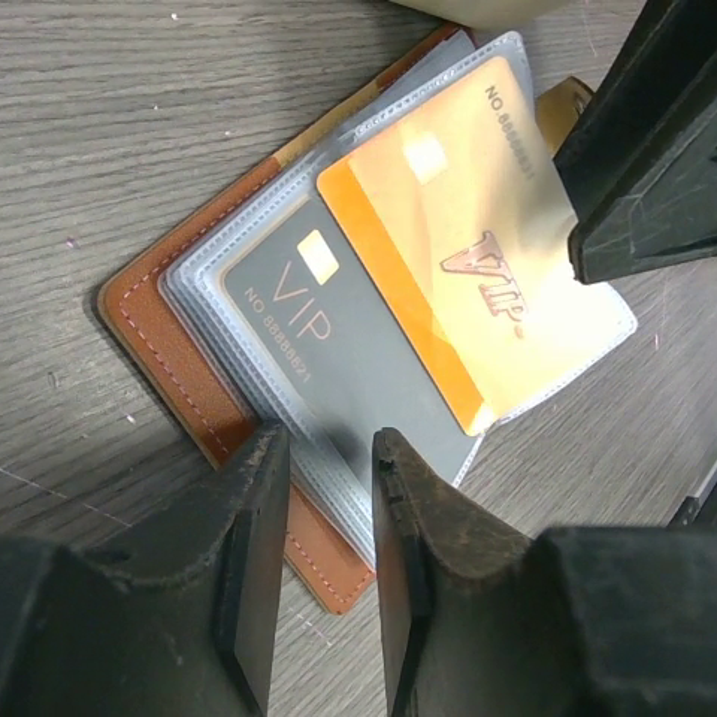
Does the gold card near (445,194) measure less than 20 mm in width? (Y/N)
Answer: N
To get to the gold card near (445,194), must the dark grey VIP card near (326,327) move right or left in the picture?
Answer: Right
Compared to the dark grey VIP card near (326,327), which way vertically is the gold card near (445,194) in the image, down or up?
Answer: Up
